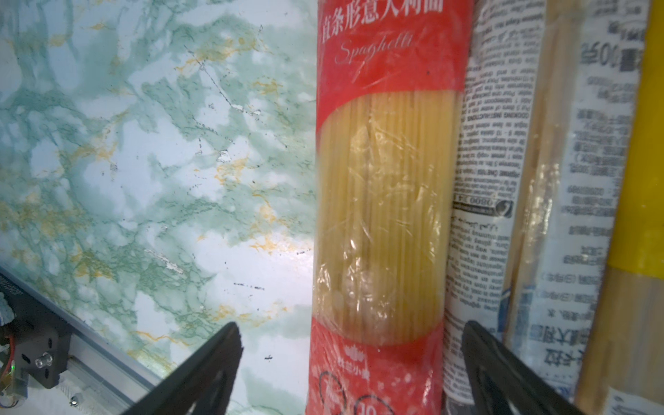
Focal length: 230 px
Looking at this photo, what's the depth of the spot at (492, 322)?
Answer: Its depth is about 0.104m.
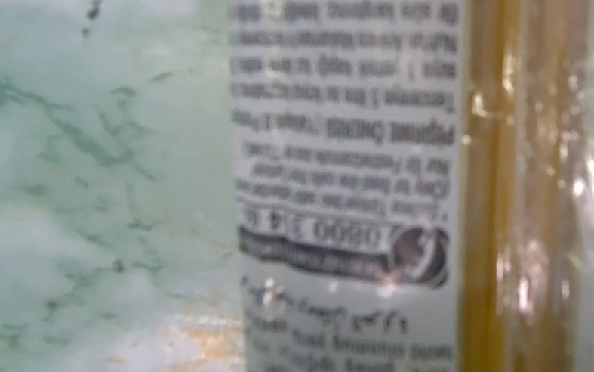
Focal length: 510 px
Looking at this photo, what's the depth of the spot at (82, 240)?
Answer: Its depth is about 0.112m.
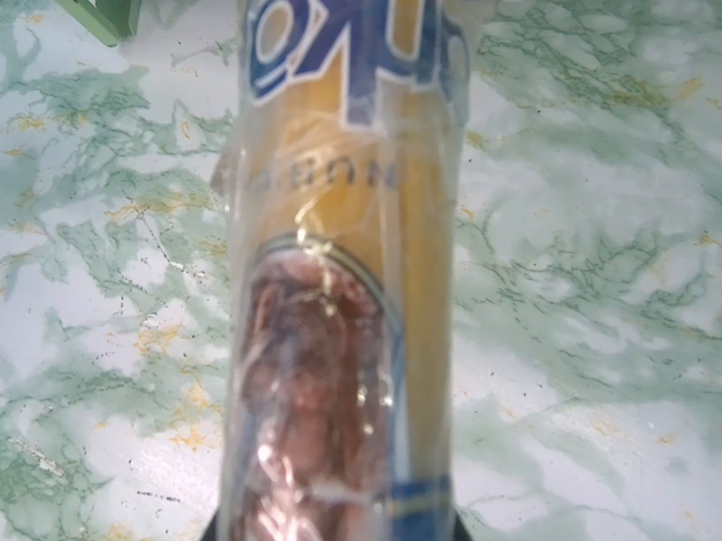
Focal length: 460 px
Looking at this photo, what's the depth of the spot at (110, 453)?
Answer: Its depth is about 0.264m.
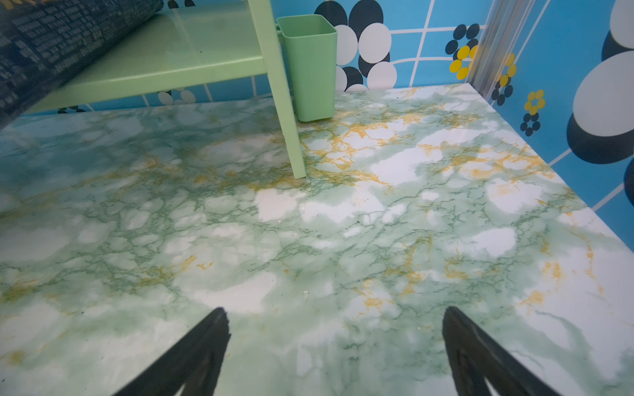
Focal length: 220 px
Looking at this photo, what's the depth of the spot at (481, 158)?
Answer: Its depth is about 0.264m.
